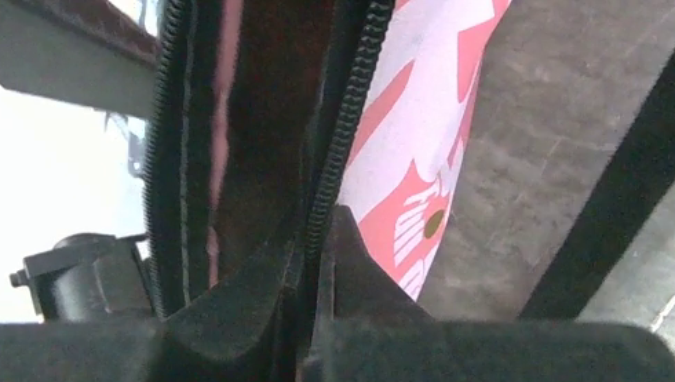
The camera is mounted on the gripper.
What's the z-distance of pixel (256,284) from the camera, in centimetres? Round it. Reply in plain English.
In camera coordinates, pixel (256,284) has a depth of 9cm.

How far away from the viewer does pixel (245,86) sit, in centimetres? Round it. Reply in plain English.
From the viewpoint of this photo, pixel (245,86) is 10cm away.

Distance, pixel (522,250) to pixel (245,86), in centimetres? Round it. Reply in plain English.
Measured in 3D, the distance from pixel (522,250) to pixel (245,86) is 19cm.

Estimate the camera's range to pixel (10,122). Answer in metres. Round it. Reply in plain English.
Pixel (10,122) lies at roughly 0.61m from the camera.

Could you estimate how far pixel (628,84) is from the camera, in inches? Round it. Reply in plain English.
The estimated depth of pixel (628,84) from the camera is 9in.

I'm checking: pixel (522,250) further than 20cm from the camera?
yes

